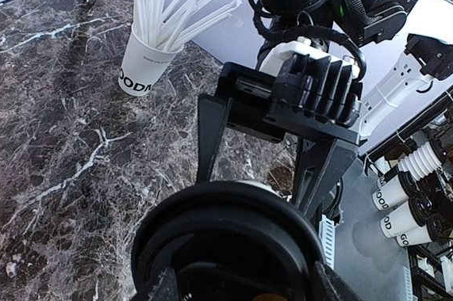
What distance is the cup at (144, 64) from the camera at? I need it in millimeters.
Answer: ~380 mm
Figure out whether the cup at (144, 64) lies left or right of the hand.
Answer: left
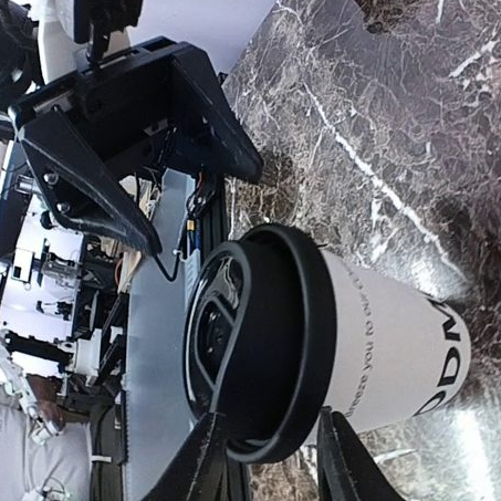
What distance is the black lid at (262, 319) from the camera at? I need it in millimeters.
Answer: ~108 mm
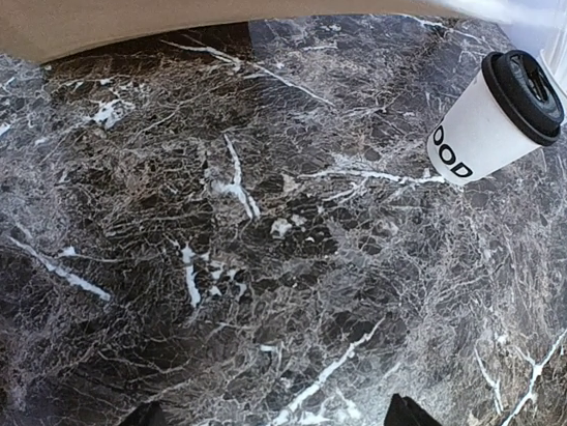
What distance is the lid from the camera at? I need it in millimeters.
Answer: ~198 mm
